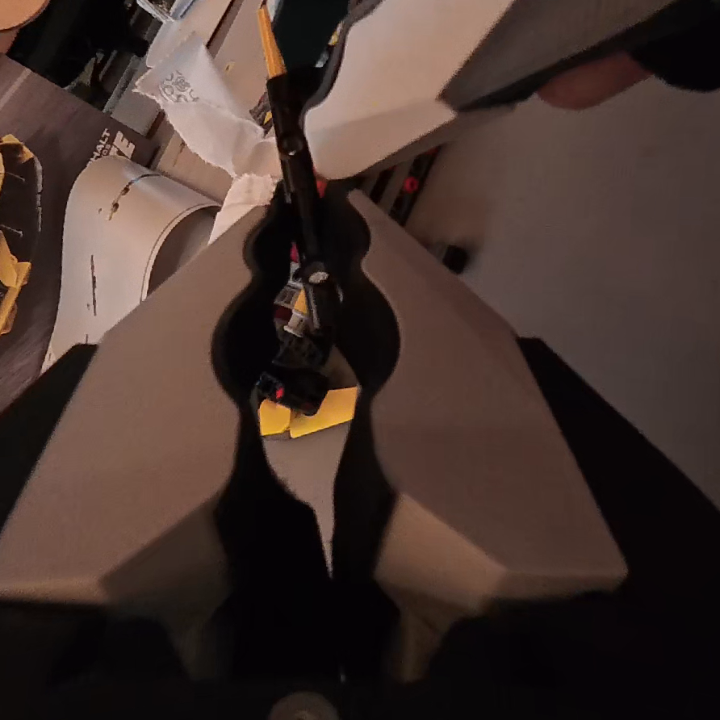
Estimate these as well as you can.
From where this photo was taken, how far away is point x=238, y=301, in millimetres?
102 millimetres
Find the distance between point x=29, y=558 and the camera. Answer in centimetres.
6.7 centimetres
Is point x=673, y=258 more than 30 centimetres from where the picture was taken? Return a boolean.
false
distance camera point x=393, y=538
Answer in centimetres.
7.3 centimetres
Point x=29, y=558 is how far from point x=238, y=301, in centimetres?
4.8 centimetres
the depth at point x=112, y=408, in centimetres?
8.3 centimetres
